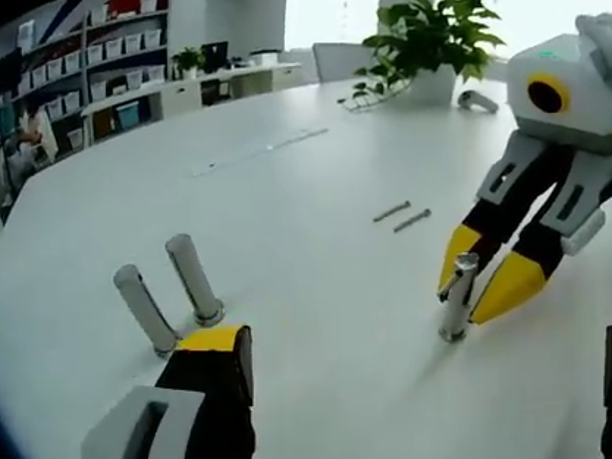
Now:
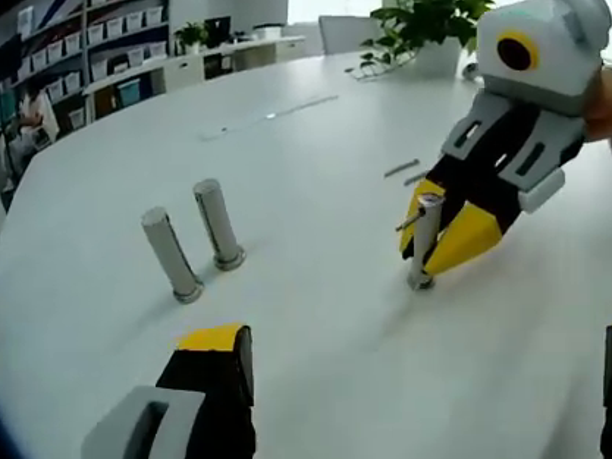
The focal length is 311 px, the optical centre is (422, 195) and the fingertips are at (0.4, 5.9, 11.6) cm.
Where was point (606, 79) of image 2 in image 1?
out of view
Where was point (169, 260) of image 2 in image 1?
[144, 317]
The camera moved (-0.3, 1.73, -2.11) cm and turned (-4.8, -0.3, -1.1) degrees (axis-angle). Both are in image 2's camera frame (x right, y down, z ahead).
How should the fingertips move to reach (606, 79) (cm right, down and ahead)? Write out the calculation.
Same point in image 1: out of view, so can't triangulate
Depth ≈ 18.4 cm
Right of the camera ≈ 13.2 cm
Down from the camera ≈ -8.3 cm
From the fingertips = (right, down, depth) - fingertips = (13.2, -8.3, 18.4) - (0.4, 5.9, 11.6) = (12.8, -14.2, 6.8) cm
Would the fingertips close on that exact spot? no
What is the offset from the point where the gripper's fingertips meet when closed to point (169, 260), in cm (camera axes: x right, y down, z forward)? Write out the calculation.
Same point in image 1: (144, 317)
Lens distortion: too large to triangulate
Depth ≈ 14.0 cm
Right of the camera ≈ -15.5 cm
Down from the camera ≈ 3.9 cm
From the fingertips = (right, down, depth) - fingertips = (-15.5, 3.9, 14.0) - (0.4, 5.9, 11.6) = (-15.9, -2.0, 2.4) cm
Would the fingertips close on that exact spot? no
